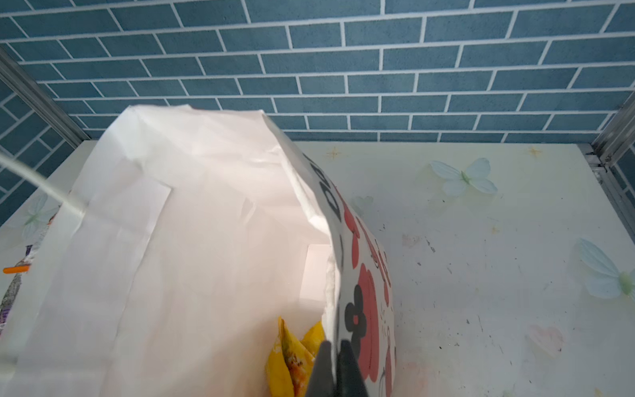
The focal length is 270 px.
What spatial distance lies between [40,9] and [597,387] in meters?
0.981

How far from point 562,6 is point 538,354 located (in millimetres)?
433

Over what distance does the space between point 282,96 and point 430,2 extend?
29.5cm

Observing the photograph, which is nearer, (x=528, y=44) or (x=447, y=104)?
(x=528, y=44)

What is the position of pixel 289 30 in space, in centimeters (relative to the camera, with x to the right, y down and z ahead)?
(-4.4, -26.0, 45.2)

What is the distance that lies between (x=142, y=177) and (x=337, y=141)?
0.461m

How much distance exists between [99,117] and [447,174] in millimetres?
804

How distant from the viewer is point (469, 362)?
31.3 centimetres

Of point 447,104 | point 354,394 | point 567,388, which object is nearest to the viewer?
point 354,394

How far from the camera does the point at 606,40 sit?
37.4 centimetres

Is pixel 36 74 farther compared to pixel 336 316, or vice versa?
pixel 36 74

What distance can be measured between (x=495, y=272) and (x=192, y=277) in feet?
1.266

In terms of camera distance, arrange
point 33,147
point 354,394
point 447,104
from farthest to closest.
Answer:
point 33,147 → point 447,104 → point 354,394

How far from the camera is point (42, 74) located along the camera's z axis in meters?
0.621

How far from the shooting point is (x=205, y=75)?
0.547m

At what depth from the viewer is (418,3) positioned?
1.268ft

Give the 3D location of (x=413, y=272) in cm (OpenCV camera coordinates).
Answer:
(14.2, 10.2, 38.8)

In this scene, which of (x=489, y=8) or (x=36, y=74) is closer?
(x=489, y=8)

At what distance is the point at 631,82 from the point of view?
16.16 inches

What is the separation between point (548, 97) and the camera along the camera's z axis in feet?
1.475

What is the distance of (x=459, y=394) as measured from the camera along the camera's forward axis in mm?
297

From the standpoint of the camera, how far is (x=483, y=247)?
0.394 metres

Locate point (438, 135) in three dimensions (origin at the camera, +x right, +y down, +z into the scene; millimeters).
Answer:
(251, -122, 545)
